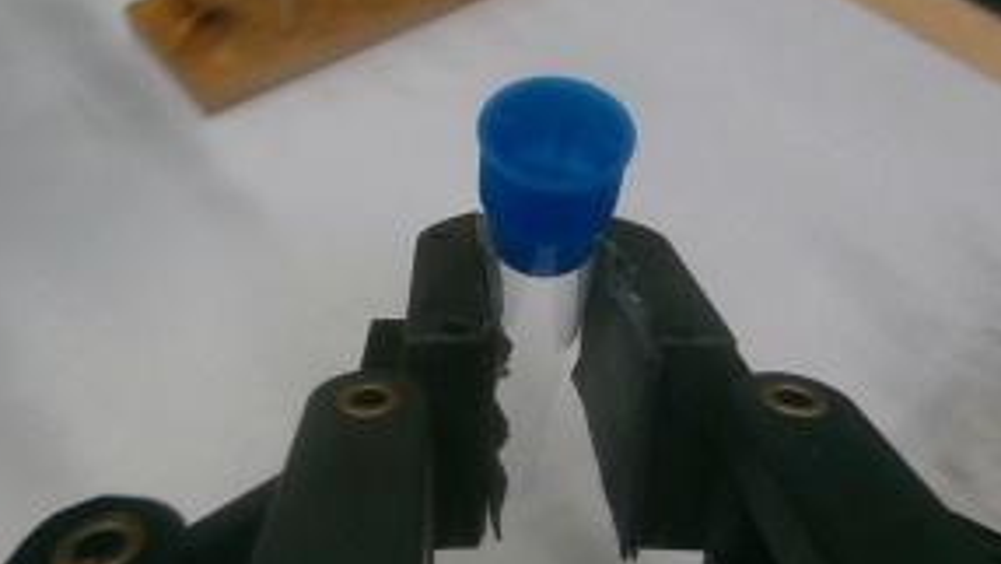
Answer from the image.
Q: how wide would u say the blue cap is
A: ~0.012 m
